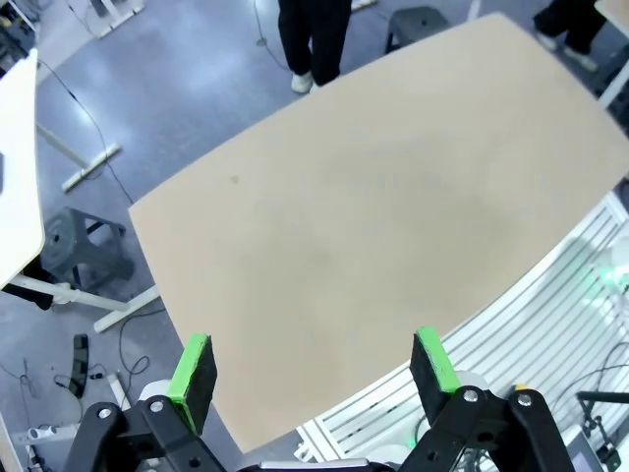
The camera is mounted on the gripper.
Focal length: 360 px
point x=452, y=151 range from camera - 70.8 centimeters.
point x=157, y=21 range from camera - 232.2 centimeters.
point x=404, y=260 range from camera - 65.6 centimeters.
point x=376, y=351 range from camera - 61.3 centimeters.
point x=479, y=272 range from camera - 63.0 centimeters.
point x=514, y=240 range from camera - 63.8 centimeters.
